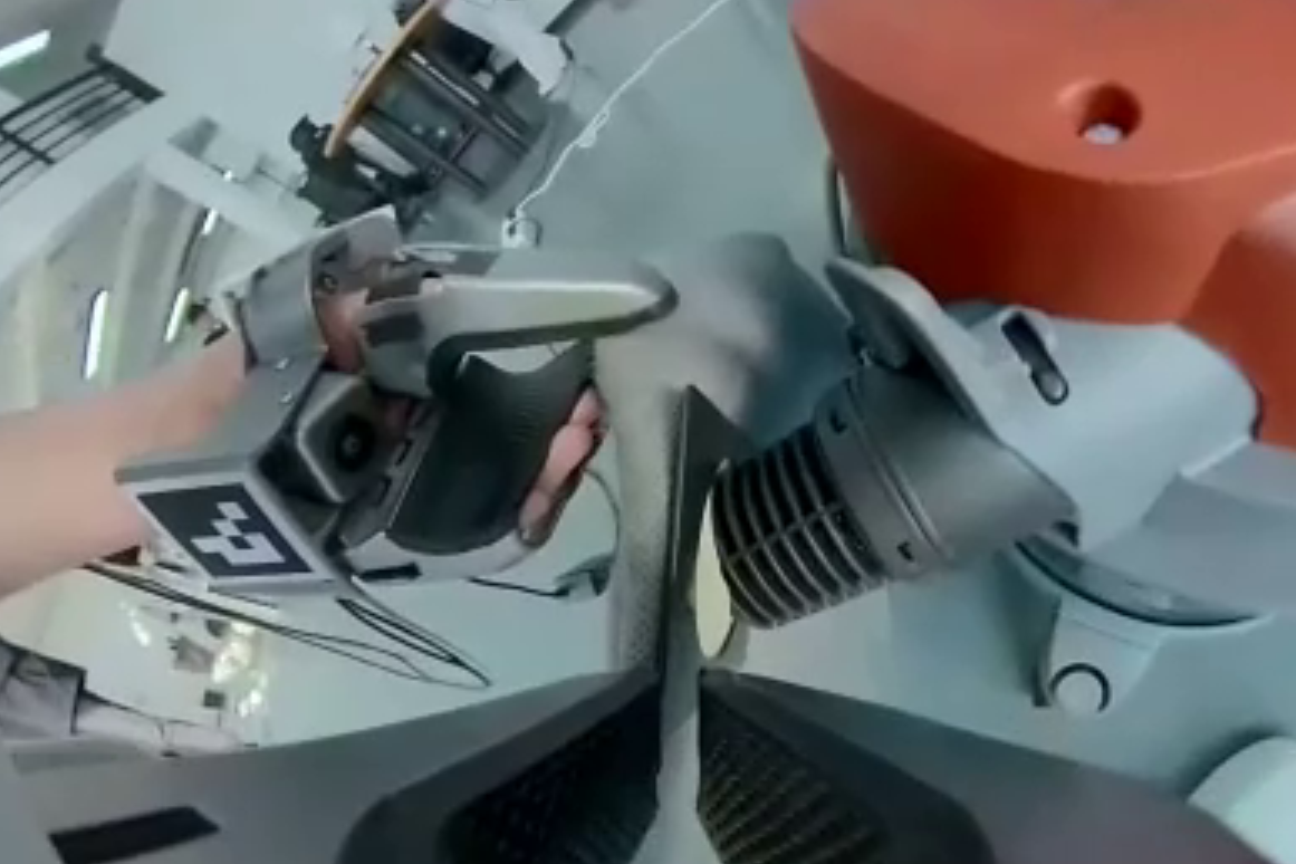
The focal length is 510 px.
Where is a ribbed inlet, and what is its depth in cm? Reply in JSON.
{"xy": [795, 550], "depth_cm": 11.8}
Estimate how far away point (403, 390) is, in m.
0.167
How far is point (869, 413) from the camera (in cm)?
10.8
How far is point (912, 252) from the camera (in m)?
0.116
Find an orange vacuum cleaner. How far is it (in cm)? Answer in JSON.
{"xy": [1043, 98], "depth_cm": 6.3}
